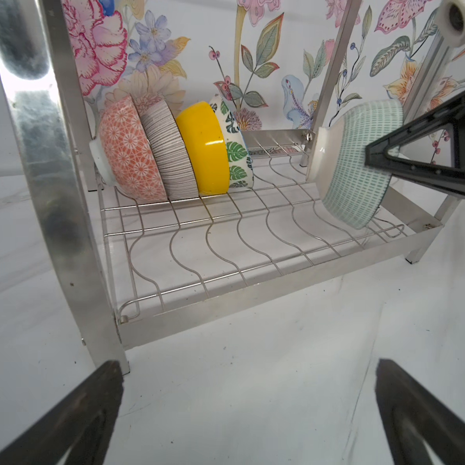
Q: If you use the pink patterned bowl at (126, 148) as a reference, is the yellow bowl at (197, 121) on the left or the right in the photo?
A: right
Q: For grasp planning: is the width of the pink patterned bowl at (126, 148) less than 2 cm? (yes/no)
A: no
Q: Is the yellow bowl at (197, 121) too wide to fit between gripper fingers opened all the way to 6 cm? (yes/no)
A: no
